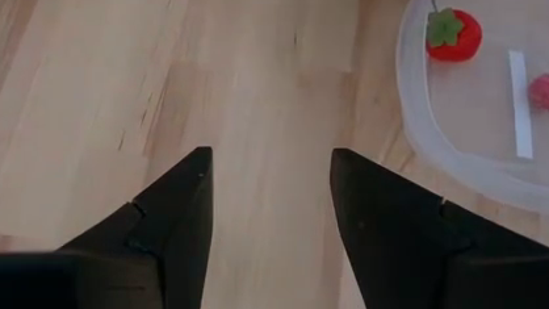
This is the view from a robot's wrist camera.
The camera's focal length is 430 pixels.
Estimate the distance between the camera and the red toy strawberry. Tell me briefly.
It's 307 millimetres away.
Before I do anything, I need to know how wide the red toy strawberry is. Tell me briefly.
Just about 38 millimetres.
